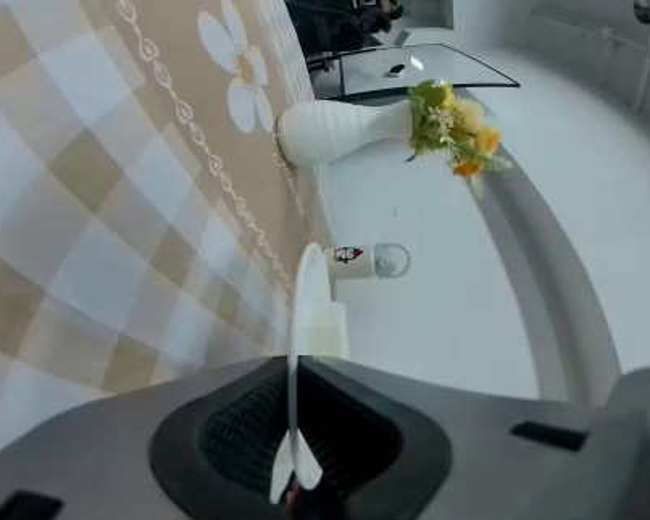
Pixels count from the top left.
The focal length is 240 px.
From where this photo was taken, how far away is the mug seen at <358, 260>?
587 mm.

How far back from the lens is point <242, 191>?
231 mm.

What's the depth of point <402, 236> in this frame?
887 mm.

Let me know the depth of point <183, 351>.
139 mm.

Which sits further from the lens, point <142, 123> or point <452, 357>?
Point <452, 357>.

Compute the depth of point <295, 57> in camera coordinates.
499 mm.

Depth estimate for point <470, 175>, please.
298 mm.

